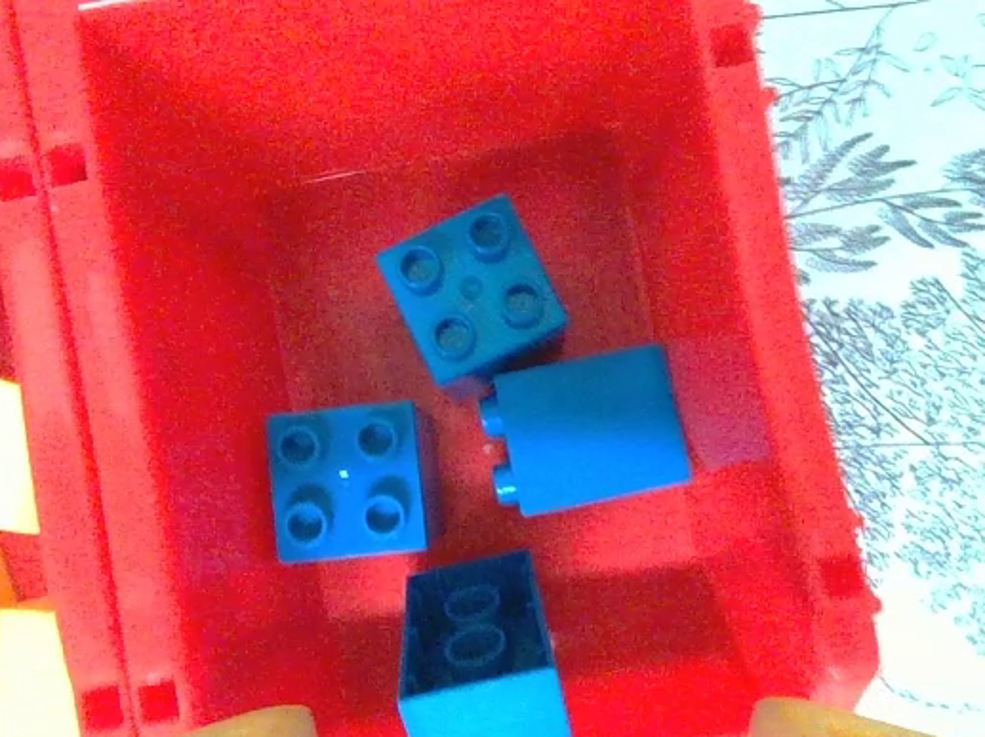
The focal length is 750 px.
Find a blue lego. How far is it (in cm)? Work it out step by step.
Position in the image: (479, 696)
Endpoints: (400, 679), (549, 646)
Size in pixels = √((549 − 400)² + (679 − 646)²) = 153 px
Actual size ≈ 3.1 cm
Depth = focal length × actual size ÷ size in pixels = 750 × 3.1 ÷ 153 = 15.2 cm
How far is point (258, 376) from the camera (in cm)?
17.5
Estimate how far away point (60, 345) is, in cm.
12.1
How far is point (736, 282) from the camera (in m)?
0.124
